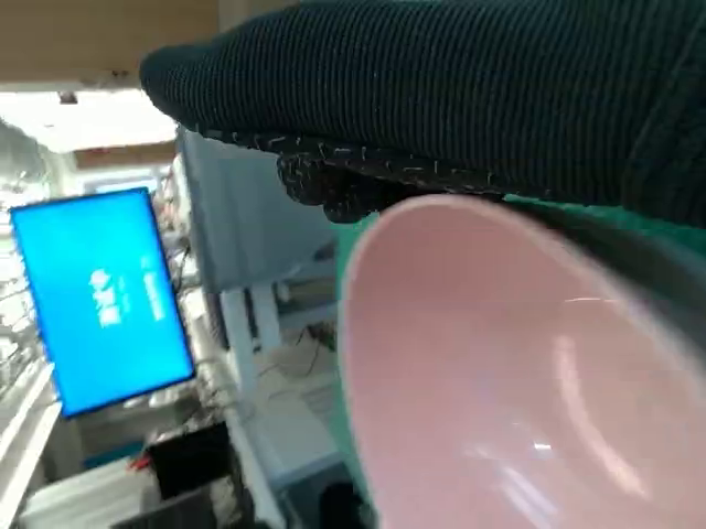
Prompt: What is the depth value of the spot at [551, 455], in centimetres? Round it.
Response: The spot at [551, 455] sits 13 centimetres from the camera.

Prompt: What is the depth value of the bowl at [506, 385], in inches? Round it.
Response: From the lens, the bowl at [506, 385] is about 5 inches away.

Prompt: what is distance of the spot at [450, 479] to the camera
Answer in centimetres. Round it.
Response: From the viewpoint of this photo, the spot at [450, 479] is 14 centimetres away.

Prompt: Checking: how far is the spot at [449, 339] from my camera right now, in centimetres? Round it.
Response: The depth of the spot at [449, 339] is 13 centimetres.

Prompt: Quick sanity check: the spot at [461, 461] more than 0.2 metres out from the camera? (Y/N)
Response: N

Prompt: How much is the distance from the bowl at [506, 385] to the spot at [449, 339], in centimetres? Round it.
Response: The bowl at [506, 385] and the spot at [449, 339] sit about 2 centimetres from each other.

